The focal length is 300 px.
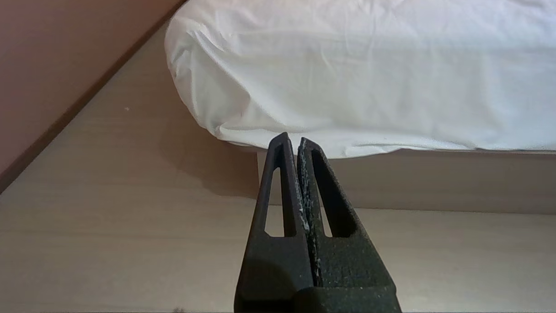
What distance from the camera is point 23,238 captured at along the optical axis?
866 millimetres

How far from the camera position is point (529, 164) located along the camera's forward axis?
0.785 metres

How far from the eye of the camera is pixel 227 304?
0.715 m

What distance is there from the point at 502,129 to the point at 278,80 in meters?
0.483

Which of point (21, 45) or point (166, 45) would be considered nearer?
point (166, 45)

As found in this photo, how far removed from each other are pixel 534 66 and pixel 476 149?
188 millimetres

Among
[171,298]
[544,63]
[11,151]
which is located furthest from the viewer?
[11,151]

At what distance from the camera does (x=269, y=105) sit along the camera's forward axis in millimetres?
634

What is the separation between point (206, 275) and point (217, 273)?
2.9 cm

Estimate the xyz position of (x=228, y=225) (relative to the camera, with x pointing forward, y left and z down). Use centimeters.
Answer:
(88.9, 15.1, 20.9)

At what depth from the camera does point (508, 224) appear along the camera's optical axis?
0.918m

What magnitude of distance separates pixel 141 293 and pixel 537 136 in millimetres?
983

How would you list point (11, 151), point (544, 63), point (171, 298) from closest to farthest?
point (544, 63) → point (171, 298) → point (11, 151)

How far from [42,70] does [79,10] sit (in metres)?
0.366

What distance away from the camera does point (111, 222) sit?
90.7 cm

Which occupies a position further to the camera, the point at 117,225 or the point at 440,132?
the point at 117,225

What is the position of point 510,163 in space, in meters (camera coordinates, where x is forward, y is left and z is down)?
(0.787, -0.616, 0.019)

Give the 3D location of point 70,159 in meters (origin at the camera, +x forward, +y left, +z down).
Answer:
(1.107, 0.788, 0.013)

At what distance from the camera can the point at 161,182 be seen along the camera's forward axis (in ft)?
3.336

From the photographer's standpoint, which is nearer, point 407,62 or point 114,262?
point 407,62

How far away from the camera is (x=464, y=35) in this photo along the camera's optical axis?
54.3 centimetres

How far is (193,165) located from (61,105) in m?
0.675

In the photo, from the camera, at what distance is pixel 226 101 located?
65.3 centimetres
